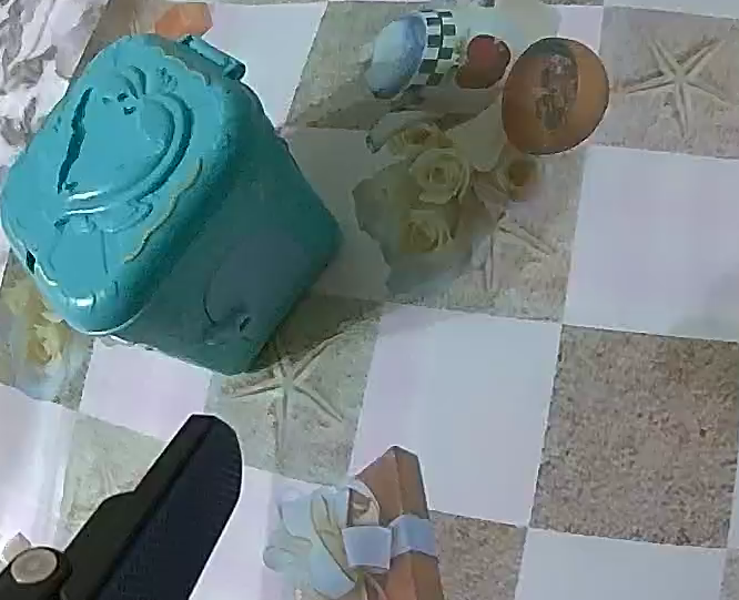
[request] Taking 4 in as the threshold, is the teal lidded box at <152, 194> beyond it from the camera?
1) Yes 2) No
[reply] 1
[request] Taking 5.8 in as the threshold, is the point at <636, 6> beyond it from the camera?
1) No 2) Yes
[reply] 2
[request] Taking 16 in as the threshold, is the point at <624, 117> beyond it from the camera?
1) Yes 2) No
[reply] 2
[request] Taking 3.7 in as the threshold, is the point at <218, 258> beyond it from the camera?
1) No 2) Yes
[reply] 2
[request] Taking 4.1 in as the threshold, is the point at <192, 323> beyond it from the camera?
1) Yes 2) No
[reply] 1
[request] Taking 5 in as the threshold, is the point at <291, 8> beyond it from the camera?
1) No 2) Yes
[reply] 2
